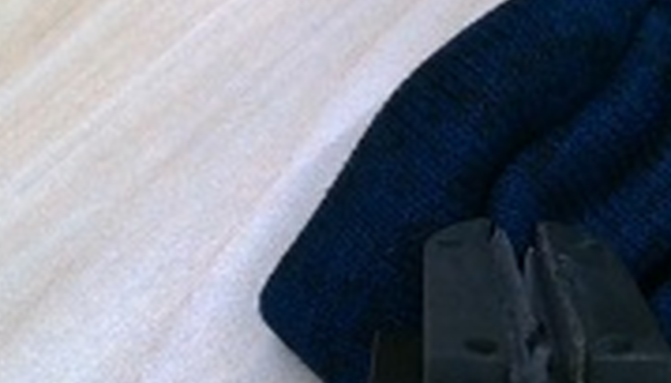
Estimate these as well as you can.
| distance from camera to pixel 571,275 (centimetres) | 8.6 |
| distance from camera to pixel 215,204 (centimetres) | 13.9 |
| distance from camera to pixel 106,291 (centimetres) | 13.4 |
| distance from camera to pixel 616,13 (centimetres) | 10.7 |
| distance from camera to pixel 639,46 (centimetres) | 10.9 |
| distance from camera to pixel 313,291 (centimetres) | 10.5 |
